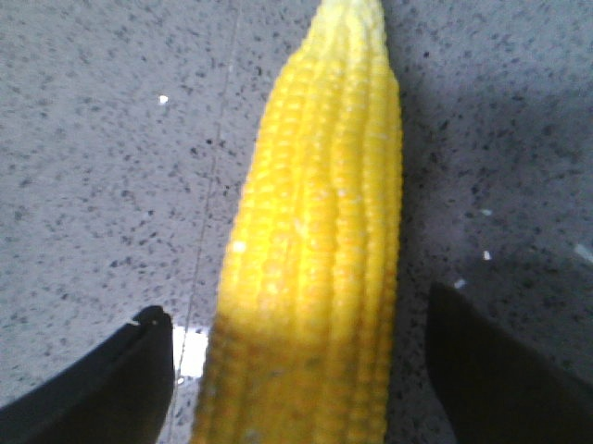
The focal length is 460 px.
gap fingertips the corn at [299, 360] (cm): 1.2
